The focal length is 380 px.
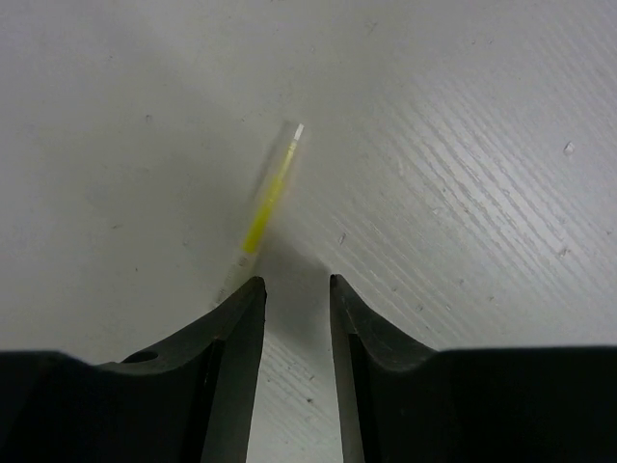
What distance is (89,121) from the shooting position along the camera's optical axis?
0.482ft

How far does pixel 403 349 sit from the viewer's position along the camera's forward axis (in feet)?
0.251

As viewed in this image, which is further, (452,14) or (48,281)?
(48,281)

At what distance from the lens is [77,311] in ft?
0.526

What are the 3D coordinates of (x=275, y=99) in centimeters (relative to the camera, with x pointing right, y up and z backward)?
(-1.3, 5.1, -14.4)

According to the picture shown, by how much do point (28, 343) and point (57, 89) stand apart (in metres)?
0.108

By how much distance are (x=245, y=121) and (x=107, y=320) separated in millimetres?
102

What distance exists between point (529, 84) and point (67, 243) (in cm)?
19.2

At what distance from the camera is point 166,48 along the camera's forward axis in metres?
0.142

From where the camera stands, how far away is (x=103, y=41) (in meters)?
0.142

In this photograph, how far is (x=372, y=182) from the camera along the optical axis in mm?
148

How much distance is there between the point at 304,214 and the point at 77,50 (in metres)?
0.106

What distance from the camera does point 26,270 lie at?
6.21 inches

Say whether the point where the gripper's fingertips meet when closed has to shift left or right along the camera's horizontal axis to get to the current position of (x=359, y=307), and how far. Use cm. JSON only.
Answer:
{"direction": "right", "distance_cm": 1.9}

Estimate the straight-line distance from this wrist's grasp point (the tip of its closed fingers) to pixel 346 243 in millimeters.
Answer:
25

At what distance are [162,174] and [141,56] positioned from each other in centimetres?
4.4

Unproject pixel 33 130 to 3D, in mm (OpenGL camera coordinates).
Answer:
(-109, 41, -148)

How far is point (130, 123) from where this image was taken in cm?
14.7

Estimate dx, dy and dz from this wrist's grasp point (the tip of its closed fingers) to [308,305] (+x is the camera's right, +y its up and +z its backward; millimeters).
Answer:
(4, -10, -8)

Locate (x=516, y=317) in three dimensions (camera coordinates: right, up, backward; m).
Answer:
(0.084, -0.034, -0.155)

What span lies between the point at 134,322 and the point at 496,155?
0.529 ft

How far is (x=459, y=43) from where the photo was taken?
0.138 m

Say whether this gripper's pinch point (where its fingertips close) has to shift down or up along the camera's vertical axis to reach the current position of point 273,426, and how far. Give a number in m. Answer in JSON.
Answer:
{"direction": "down", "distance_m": 0.065}
